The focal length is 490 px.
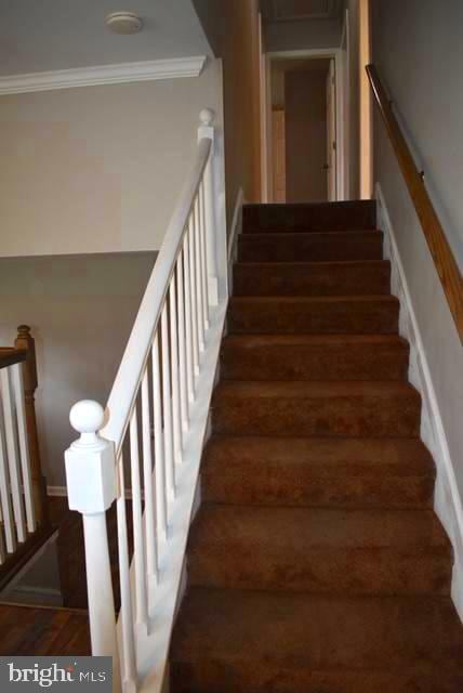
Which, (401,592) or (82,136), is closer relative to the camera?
(401,592)

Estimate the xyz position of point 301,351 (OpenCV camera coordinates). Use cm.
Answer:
(32, 2, 226)

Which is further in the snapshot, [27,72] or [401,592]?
[27,72]

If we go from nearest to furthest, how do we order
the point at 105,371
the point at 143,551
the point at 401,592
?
the point at 143,551 → the point at 401,592 → the point at 105,371

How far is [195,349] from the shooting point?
1976mm

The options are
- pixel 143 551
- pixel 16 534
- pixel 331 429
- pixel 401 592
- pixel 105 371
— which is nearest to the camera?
pixel 143 551

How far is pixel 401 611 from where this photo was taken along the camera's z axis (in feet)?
4.85

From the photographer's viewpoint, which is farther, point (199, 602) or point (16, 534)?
point (16, 534)

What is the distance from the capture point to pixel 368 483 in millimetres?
1769

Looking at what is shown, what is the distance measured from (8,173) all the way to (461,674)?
261 cm

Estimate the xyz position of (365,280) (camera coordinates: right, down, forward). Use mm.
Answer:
(728, -356, 2684)

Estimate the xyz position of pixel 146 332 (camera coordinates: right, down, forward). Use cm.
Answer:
(-23, -4, 133)

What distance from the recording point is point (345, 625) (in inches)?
56.0

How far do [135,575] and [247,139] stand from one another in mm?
2945

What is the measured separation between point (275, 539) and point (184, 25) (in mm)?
1885

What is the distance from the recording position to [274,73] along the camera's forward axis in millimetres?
6230

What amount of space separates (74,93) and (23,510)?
2.49 meters

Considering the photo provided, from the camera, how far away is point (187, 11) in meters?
1.74

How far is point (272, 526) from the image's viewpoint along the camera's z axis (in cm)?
168

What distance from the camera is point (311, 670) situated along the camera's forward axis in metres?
1.34

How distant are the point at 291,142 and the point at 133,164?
15.6 ft

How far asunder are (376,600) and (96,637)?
900mm

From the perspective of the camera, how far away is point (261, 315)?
8.26ft
